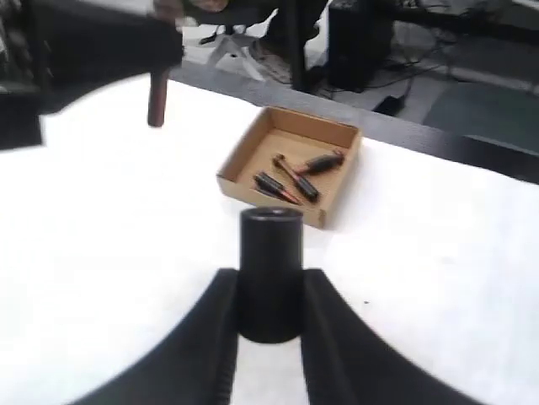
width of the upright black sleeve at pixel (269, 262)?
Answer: 1.8 centimeters
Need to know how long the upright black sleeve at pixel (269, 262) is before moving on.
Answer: 3.6 centimeters
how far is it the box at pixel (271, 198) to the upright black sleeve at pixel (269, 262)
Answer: 41.1 centimeters
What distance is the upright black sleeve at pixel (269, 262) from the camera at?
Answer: 10.9 centimeters
